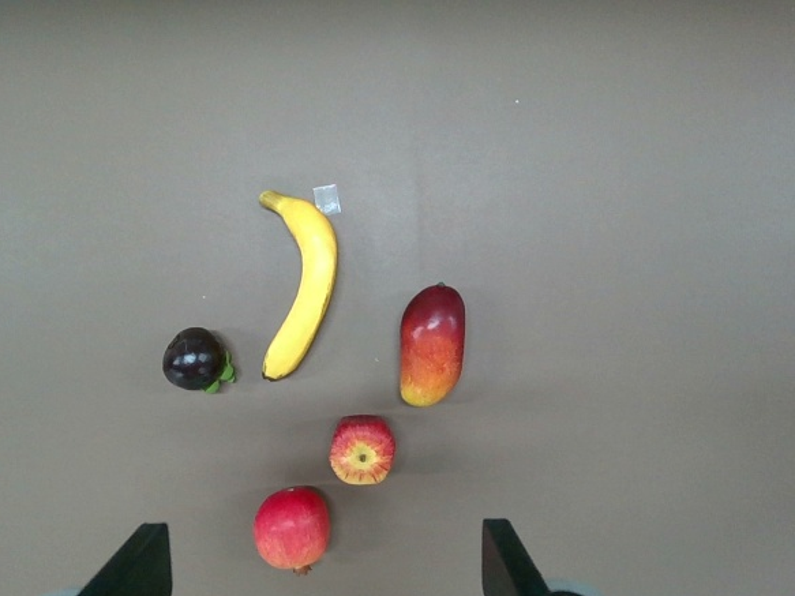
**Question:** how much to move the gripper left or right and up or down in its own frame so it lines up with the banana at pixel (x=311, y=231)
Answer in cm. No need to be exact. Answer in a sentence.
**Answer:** To center the banana at pixel (x=311, y=231) on the tool axis, the gripper moves 4 centimeters to the left and 13 centimeters up.

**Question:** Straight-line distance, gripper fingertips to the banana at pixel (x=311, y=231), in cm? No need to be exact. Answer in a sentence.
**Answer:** Distance from the claw tips to the banana at pixel (x=311, y=231) is estimated at 39 centimeters.

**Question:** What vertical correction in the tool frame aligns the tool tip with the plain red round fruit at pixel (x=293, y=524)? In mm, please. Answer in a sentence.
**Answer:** In the gripper's frame, the vertical correction needed to align with the plain red round fruit at pixel (x=293, y=524) is 154 millimeters down.

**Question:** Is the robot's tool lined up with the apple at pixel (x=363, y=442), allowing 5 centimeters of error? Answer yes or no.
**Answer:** no

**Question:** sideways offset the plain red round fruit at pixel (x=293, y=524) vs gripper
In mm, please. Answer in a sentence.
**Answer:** The left/right gap between the gripper fingers and the plain red round fruit at pixel (x=293, y=524) measures 58 millimeters to the left.

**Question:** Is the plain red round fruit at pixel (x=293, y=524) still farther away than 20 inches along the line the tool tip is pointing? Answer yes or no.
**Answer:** no

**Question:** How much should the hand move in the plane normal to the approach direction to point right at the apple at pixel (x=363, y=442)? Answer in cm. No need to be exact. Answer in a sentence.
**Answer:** To center the apple at pixel (x=363, y=442) on the tool axis, the gripper moves 1 centimeter to the right and 7 centimeters down.

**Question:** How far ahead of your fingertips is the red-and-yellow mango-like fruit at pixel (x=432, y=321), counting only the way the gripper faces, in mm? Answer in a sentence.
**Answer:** In the pointing direction, the distance still to close between the jaws and the red-and-yellow mango-like fruit at pixel (x=432, y=321) is 336 millimeters.

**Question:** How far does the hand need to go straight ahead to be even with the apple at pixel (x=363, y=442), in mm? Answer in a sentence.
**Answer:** The gripper's remaining advance to be level with the apple at pixel (x=363, y=442) is 334 millimeters.

